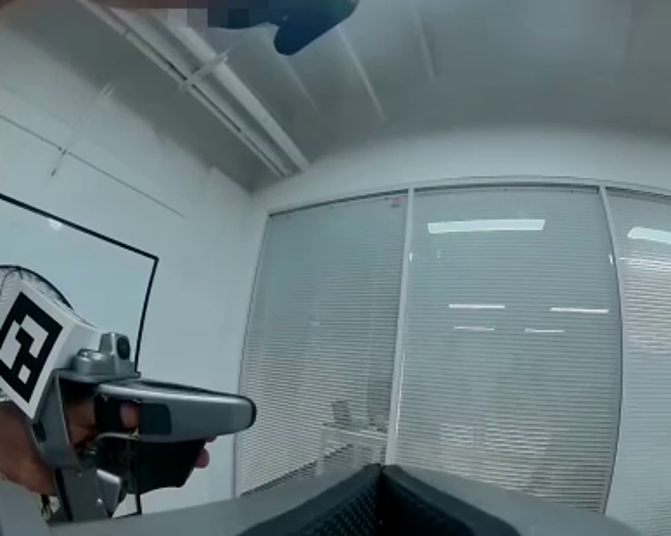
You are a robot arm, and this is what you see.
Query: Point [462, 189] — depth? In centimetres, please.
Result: 148.3 cm
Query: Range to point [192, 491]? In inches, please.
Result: 58.7 in
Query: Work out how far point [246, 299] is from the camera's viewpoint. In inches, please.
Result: 80.4 in
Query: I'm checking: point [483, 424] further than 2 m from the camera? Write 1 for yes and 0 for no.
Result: 0
